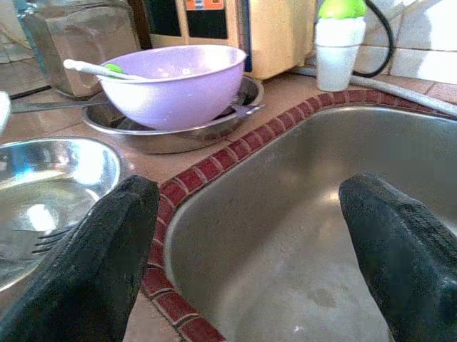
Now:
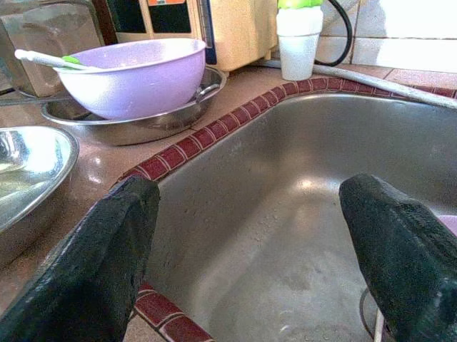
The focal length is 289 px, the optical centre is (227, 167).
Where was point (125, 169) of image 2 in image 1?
[163, 180]
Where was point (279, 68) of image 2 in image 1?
[314, 77]
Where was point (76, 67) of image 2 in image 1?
[120, 76]
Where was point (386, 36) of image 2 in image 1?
[430, 48]
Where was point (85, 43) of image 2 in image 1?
[122, 45]
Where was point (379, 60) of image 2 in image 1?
[420, 72]
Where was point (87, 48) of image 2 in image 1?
[125, 51]
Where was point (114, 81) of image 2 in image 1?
[155, 91]
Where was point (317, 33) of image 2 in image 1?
[357, 45]
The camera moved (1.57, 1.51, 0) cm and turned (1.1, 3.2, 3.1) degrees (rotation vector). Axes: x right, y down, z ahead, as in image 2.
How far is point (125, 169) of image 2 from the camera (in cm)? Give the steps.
Match in image 1: (163, 180)
Lens distortion: small
With the camera's turn undone = (163, 180) rotated by (-1.1, -3.2, -3.1) degrees = (147, 190)
Disparity in x = 147 - 125 = 22 px
Pixels from centre = 147 - 227 = -80 px
Depth = (focal length * move right - pixels from centre * move ahead) / disparity = (289 * 1.57 - (-80) * 0) / 22 = (453.73 - 0) / 22 = 453.73 / 22 = 20.6 cm
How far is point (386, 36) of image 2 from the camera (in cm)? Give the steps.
Match in image 1: (430, 48)
Lens distortion: small
With the camera's turn undone = (430, 48) rotated by (-1.1, -3.2, -3.1) degrees = (399, 49)
Disparity in x = 399 - 386 = 13 px
Pixels from centre = 399 - 227 = 172 px
Depth = (focal length * move right - pixels from centre * move ahead) / disparity = (289 * 1.57 - 172 * 0) / 13 = (453.73 - 0) / 13 = 453.73 / 13 = 34.9 cm
